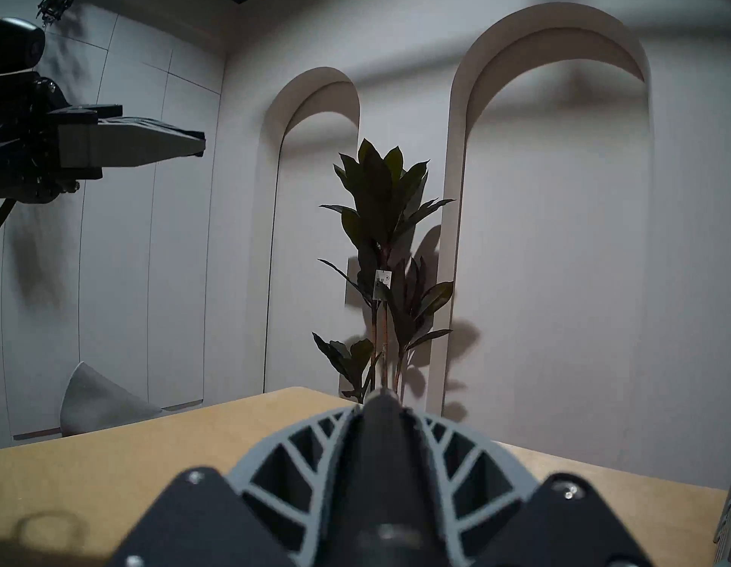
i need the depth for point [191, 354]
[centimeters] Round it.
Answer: ~253 centimeters.
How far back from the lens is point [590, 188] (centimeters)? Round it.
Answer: ~142 centimeters.
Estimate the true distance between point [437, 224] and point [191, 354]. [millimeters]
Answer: ~1944 millimeters.
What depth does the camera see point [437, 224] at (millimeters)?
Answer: ~1597 millimeters.
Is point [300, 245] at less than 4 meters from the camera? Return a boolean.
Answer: True
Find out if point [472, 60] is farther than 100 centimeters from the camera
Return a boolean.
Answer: True
